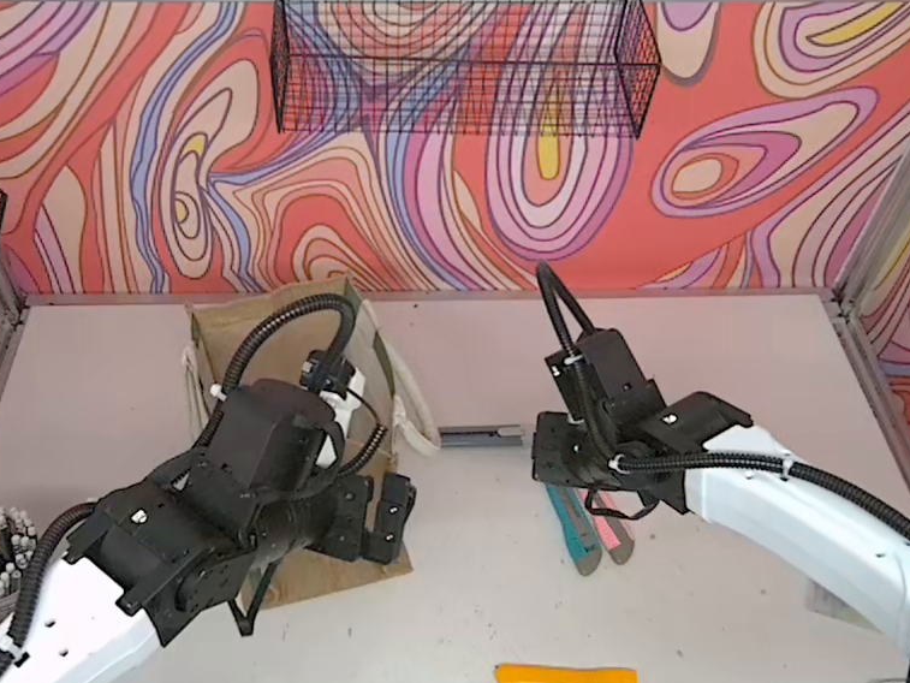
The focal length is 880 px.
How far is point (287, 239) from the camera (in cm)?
119.5
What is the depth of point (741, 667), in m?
0.91
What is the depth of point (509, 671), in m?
0.90
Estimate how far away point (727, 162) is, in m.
1.11
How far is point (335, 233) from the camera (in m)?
1.19
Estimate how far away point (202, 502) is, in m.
0.54
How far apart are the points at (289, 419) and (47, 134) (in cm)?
72.1
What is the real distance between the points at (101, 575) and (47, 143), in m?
0.76
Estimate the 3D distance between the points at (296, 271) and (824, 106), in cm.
69.6
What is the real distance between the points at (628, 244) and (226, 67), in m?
0.58
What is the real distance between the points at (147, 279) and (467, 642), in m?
0.68
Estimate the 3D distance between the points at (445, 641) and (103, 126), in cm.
71.7
